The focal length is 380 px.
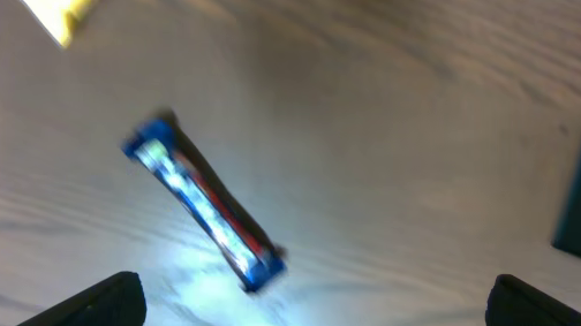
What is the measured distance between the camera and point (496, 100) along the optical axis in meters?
0.303

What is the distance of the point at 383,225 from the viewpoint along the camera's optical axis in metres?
0.304

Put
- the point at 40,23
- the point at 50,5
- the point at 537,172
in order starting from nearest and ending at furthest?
the point at 50,5
the point at 40,23
the point at 537,172

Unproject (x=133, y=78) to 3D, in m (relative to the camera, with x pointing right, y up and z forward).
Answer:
(-0.116, 0.062, 0.282)

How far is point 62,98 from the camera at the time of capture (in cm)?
28.0

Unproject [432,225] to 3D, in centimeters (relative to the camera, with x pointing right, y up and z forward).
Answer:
(12.0, -5.2, 30.8)

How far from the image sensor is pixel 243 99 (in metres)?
0.289

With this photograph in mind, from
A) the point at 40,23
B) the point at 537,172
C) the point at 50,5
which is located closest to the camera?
the point at 50,5

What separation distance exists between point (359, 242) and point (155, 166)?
0.167 m

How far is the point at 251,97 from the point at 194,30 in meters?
0.065

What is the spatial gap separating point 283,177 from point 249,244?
57mm

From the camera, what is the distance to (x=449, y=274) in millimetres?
312

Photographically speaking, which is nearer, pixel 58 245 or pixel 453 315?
pixel 58 245

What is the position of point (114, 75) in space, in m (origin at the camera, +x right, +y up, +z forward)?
(-0.129, 0.064, 0.281)

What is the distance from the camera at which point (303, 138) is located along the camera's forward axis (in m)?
0.294

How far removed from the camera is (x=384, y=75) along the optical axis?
0.295 metres

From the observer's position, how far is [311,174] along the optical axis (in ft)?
0.975

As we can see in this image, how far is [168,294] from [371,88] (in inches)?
8.94

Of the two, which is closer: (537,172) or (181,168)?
(181,168)

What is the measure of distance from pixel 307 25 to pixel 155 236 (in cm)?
20.0

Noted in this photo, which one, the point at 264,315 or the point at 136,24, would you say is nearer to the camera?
the point at 136,24

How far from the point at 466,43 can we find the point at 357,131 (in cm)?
11.7

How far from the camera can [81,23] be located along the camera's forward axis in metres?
0.277
